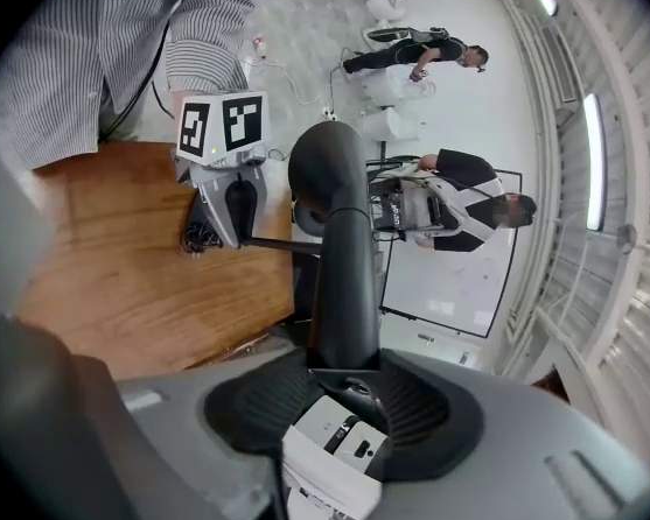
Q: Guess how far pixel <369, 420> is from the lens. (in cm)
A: Maybe 139.1 cm.
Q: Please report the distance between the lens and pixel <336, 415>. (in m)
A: Roughly 1.348 m.
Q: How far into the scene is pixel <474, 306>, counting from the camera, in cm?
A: I'd say 99.8 cm.
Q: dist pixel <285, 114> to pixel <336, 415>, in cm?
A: The distance is about 275.1 cm.
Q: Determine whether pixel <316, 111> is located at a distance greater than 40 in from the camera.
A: yes
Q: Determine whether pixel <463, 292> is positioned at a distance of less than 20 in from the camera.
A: no
